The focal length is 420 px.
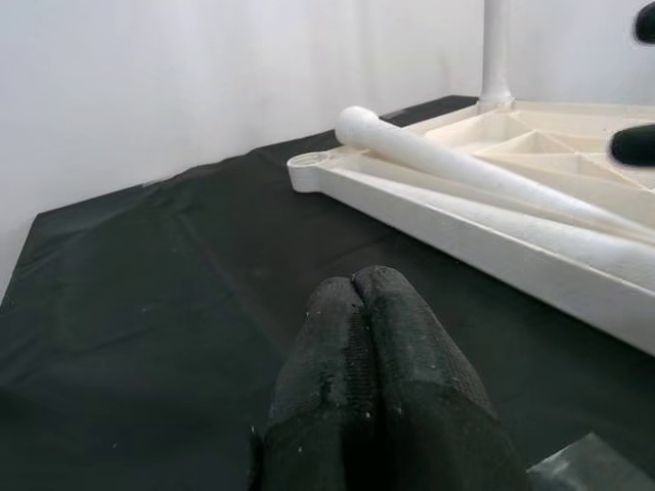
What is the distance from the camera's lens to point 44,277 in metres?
0.414

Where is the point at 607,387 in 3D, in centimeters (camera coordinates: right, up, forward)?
(13.6, -7.0, 20.3)

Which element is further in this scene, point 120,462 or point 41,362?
point 41,362

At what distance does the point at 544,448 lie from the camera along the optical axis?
0.185 meters

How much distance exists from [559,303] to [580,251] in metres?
0.032

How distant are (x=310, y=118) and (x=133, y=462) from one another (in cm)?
61.1

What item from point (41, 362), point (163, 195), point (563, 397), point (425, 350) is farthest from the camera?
point (163, 195)

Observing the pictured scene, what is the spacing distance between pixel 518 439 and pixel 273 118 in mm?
612

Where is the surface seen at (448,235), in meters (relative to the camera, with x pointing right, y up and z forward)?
(0.084, 0.007, 0.297)

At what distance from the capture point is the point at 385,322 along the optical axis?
0.071 metres

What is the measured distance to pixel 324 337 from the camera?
69mm

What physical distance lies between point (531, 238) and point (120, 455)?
26.5cm

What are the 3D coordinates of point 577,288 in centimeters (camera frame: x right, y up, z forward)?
(13.7, -2.4, 22.9)

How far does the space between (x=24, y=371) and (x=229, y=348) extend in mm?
148

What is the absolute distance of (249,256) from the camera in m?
0.390

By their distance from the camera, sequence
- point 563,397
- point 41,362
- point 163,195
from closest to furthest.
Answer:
point 563,397 < point 41,362 < point 163,195

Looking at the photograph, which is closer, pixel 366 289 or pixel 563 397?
pixel 366 289

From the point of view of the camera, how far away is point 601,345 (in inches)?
8.87

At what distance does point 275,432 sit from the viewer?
0.197ft

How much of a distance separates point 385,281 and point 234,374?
0.202 meters

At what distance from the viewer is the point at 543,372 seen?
0.720ft

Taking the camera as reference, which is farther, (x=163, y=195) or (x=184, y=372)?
(x=163, y=195)

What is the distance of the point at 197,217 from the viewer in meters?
0.501
